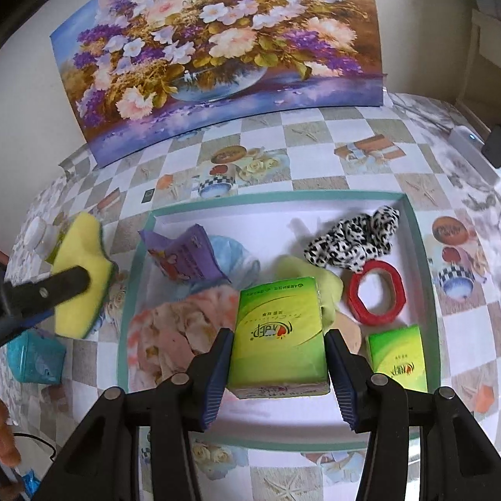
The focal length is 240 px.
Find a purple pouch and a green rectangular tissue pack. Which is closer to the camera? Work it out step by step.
Purple pouch: pixel (185, 254), depth ~ 18.4 cm
Green rectangular tissue pack: pixel (278, 340), depth ~ 10.6 cm
Compare the depths: 10.6 < 18.4
Closer to the camera: green rectangular tissue pack
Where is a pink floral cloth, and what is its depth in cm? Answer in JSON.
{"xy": [172, 331], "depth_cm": 16.0}
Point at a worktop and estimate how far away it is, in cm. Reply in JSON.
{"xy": [349, 127], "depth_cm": 29.7}
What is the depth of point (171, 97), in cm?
29.8
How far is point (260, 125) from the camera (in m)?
0.33
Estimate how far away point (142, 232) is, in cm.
20.1
